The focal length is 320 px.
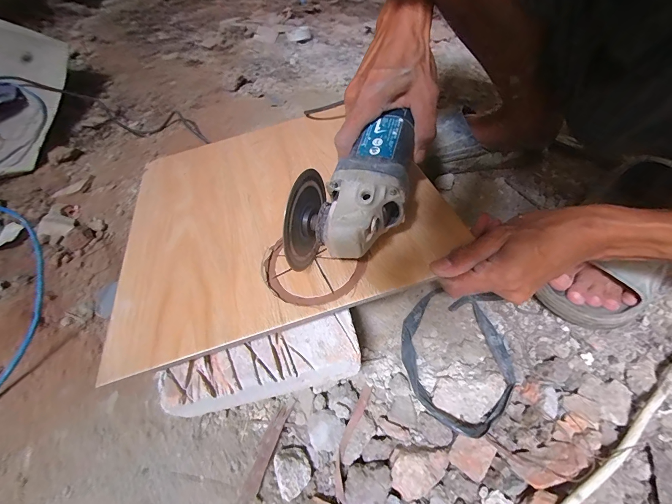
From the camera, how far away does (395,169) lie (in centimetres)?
29.3

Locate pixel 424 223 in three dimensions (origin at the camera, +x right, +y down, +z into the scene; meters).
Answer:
(0.101, -0.033, 0.367)

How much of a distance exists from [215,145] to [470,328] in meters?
0.48

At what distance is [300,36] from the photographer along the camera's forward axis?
984 mm

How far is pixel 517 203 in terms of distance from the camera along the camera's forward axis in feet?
1.68

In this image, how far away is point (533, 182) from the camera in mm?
540

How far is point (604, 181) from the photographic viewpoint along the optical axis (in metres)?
0.49

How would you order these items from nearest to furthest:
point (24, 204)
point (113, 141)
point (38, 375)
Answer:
point (38, 375), point (24, 204), point (113, 141)

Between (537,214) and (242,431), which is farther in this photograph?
(242,431)

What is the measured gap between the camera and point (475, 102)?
72.9cm

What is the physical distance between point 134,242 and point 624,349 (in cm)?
60.7

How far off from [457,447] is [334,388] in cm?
13.9

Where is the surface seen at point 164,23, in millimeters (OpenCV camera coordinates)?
(-638, -849, 1206)

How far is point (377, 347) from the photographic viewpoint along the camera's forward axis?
0.40m

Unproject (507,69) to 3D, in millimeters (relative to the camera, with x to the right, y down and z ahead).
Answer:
(208, -222, 395)

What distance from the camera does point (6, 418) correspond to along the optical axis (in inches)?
14.03

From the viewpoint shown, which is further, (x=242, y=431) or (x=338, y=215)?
(x=242, y=431)

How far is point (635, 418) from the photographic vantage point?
324mm

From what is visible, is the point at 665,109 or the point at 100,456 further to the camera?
the point at 100,456

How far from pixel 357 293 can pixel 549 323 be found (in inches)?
10.12

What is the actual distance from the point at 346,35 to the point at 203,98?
1.637 feet

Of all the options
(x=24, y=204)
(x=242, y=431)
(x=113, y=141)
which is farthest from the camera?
(x=113, y=141)

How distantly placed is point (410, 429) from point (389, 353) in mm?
82
